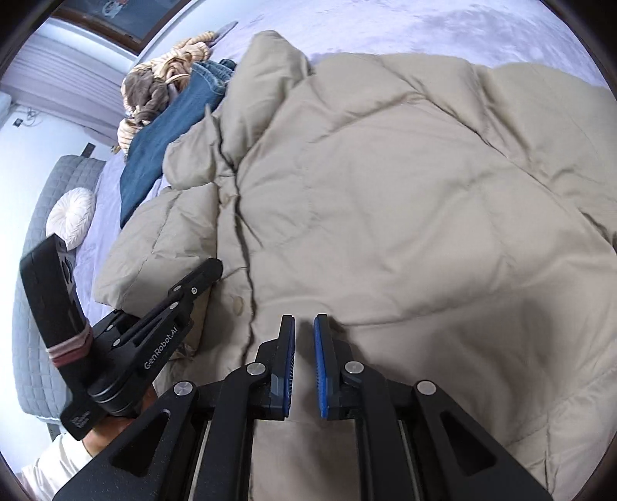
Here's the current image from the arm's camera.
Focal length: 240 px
depth of the point at (179, 173)
Use cm.
23.7
depth of the point at (105, 182)
Use cm.
94.6
depth of the point at (421, 303)
Use cm.
10.0
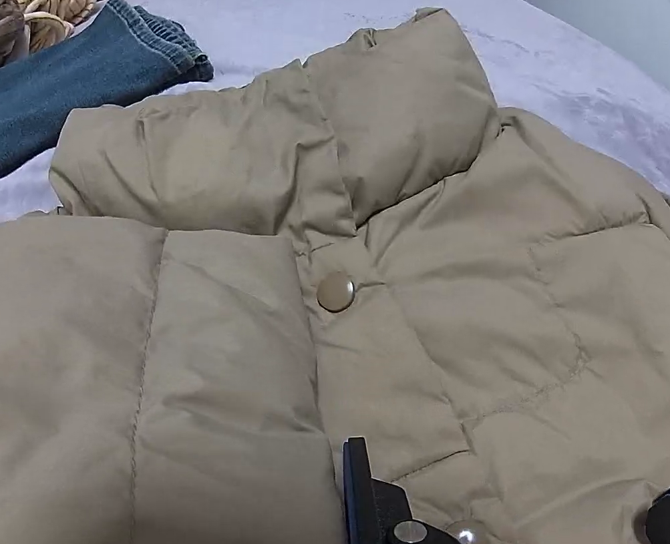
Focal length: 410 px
depth of the point at (534, 308)
Use cm.
15.4
depth of the point at (170, 7)
Use cm.
56.0
depth of the point at (544, 313)
Use cm.
15.2
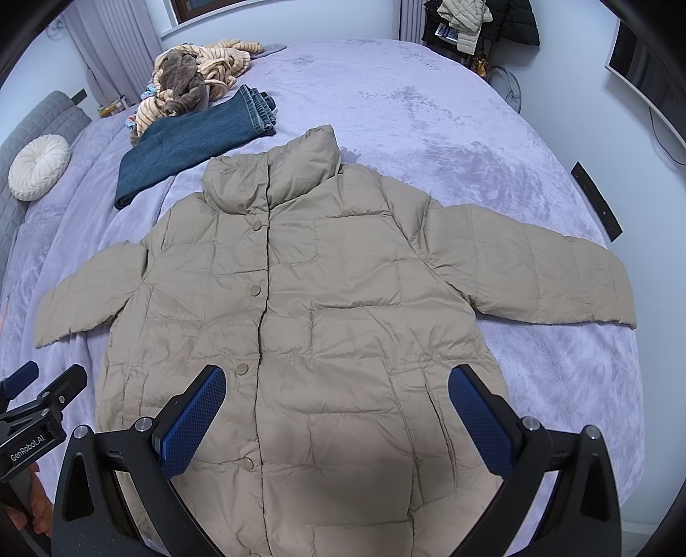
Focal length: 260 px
depth of the point at (490, 120)
Use cm.
46.8
depth of the point at (268, 415)
Use cm.
23.7
depth of the point at (476, 399)
Use cm.
8.1
